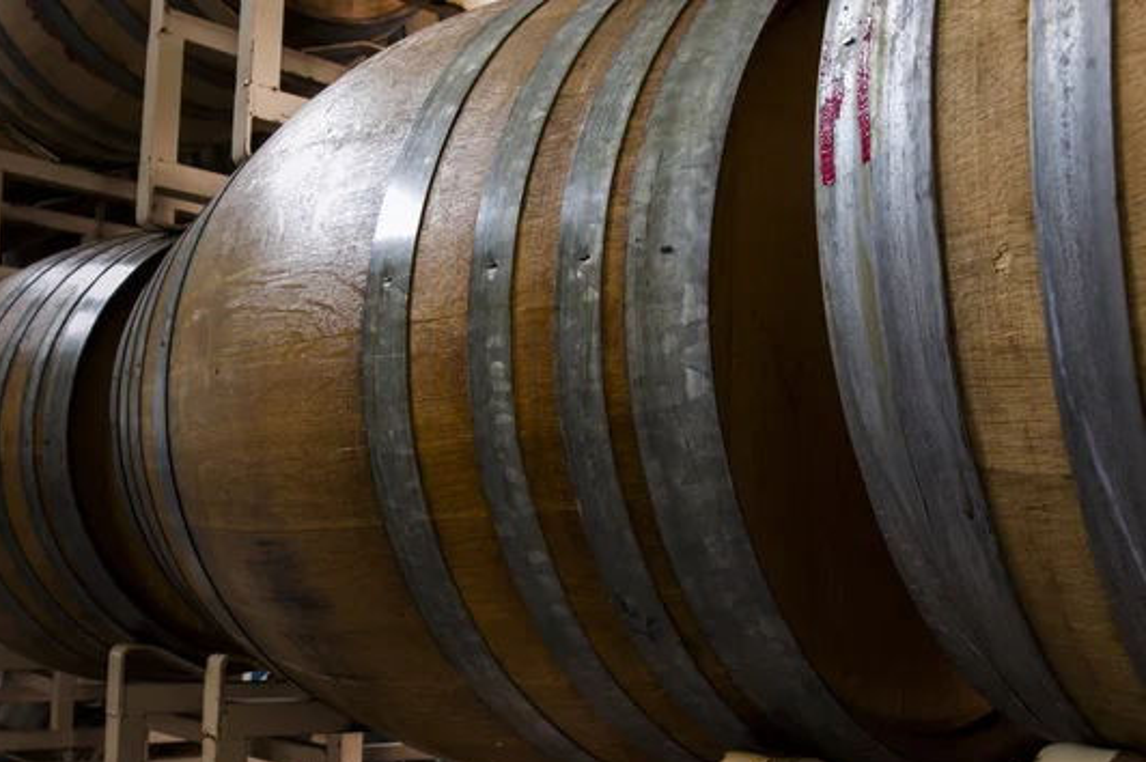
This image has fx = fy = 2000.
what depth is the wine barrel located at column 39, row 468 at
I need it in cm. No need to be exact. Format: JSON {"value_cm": 295}
